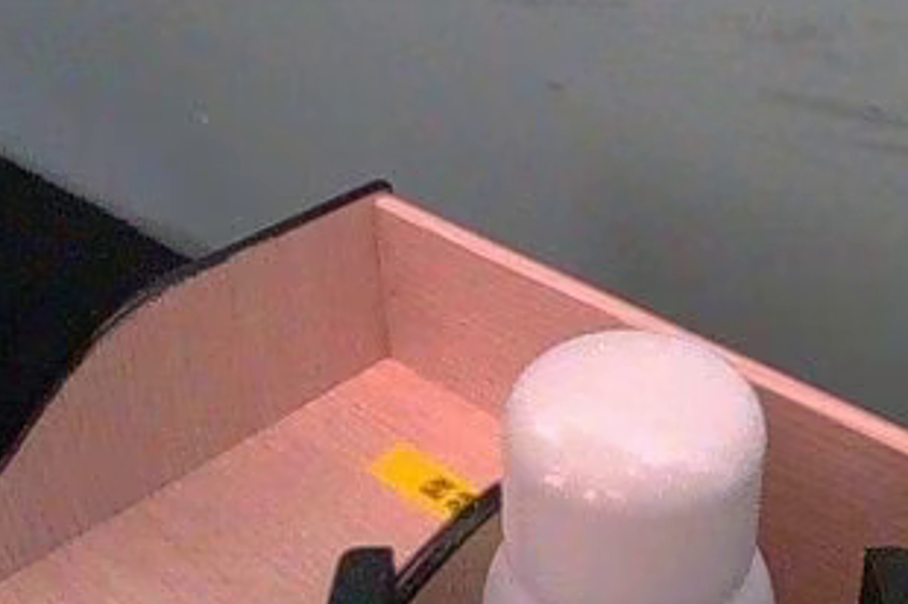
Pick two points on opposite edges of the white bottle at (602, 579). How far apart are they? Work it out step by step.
True size ≈ 4.0 cm
Opposite edges: (487, 584), (765, 573)
Size in the image = √((765 − 487)² + (584 − 573)²) = 278 px
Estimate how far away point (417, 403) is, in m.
0.325
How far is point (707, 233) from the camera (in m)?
0.356
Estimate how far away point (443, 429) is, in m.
0.315
